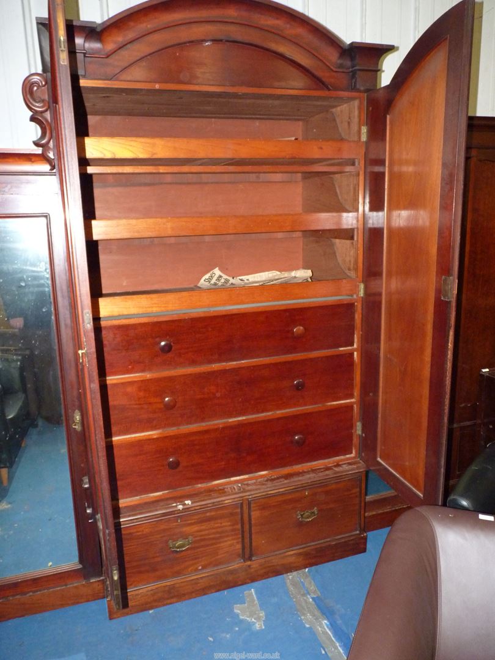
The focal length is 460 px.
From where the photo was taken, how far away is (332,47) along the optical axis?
67.5 inches

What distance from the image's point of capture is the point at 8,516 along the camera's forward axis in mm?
1797

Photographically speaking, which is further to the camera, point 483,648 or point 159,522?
point 159,522

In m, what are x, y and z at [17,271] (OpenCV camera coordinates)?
(-0.82, -0.21, 1.65)

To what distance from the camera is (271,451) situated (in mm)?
1952

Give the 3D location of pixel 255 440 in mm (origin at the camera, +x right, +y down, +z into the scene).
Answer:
(31, 454, 1911)

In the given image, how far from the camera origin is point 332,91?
176 centimetres

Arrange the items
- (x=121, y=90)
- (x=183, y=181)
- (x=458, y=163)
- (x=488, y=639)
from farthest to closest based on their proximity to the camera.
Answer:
(x=183, y=181) > (x=121, y=90) > (x=458, y=163) > (x=488, y=639)

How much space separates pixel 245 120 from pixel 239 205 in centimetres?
36

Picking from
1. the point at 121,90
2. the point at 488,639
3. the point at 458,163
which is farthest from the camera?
the point at 121,90

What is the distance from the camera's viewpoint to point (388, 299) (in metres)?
1.76

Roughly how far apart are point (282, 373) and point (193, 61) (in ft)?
3.88

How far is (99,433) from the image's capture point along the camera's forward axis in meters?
1.29

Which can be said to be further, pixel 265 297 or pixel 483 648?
pixel 265 297

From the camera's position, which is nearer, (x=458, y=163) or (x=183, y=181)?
(x=458, y=163)

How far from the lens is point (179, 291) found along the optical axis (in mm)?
1729

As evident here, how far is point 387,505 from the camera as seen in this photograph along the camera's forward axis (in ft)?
7.59

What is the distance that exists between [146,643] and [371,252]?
1.70 meters

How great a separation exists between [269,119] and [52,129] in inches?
37.3

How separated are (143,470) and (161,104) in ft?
4.56

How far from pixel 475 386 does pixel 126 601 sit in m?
1.87

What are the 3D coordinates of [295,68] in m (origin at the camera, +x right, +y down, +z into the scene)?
(0.18, -0.96, 1.70)

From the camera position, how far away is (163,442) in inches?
70.1
